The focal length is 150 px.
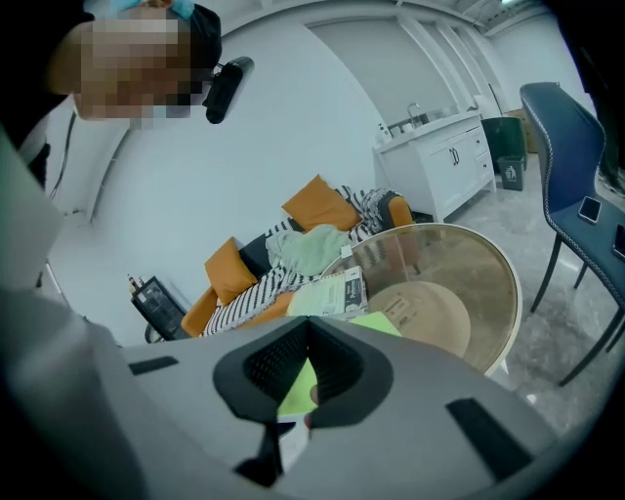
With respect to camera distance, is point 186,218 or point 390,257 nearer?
point 390,257

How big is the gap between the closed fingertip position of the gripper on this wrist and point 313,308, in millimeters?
336

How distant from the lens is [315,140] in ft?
3.521

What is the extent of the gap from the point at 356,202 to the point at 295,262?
1.963ft

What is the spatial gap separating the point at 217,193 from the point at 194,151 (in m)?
0.484

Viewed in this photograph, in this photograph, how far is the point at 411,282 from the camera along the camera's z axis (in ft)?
1.884

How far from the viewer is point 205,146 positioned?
1.024 meters

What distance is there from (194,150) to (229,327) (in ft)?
4.997

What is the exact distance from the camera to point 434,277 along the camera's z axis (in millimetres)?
491

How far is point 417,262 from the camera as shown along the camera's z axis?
1.784ft

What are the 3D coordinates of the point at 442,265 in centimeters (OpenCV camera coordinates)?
(50.5, 7.9, 44.8)

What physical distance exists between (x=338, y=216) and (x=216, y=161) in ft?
3.817

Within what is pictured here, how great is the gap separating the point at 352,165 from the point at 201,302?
1.744 metres

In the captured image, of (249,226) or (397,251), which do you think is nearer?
(397,251)

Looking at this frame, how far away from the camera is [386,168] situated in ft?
3.671

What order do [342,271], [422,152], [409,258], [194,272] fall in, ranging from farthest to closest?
[194,272] → [422,152] → [409,258] → [342,271]

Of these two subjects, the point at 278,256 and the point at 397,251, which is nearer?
the point at 397,251

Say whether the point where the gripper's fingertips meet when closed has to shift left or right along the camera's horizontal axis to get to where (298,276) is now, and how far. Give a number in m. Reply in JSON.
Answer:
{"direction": "left", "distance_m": 0.062}

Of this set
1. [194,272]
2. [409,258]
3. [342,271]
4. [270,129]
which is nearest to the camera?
[342,271]

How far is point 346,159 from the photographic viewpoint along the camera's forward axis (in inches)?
44.64

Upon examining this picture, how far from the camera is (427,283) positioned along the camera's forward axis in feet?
1.691

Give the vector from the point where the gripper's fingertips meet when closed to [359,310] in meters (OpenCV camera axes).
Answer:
(0.125, 0.104, 0.219)

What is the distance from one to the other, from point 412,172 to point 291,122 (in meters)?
1.020

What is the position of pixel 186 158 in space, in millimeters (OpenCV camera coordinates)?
(-1181, -816, 1039)

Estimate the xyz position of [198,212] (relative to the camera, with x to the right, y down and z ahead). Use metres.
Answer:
(-1.081, -0.310, 1.221)

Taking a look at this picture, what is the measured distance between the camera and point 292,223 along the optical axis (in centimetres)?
121.5

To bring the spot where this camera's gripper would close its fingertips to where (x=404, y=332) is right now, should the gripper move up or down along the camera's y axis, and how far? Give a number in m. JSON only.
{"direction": "down", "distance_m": 0.253}
